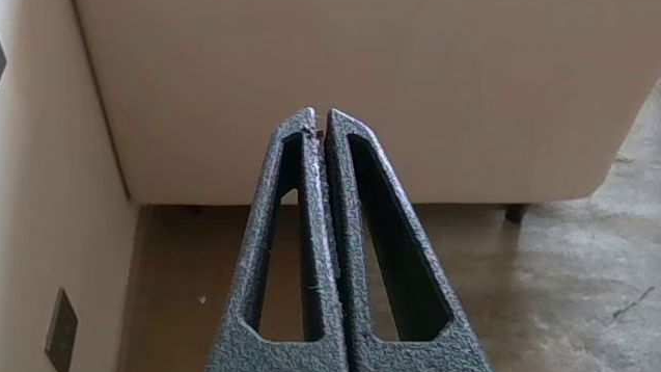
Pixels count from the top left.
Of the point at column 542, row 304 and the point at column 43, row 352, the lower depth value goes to the point at column 43, row 352.
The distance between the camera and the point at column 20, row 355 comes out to 0.670 m.
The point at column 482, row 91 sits 1.036 m from the camera.
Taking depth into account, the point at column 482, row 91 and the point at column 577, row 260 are 0.494 m apart.
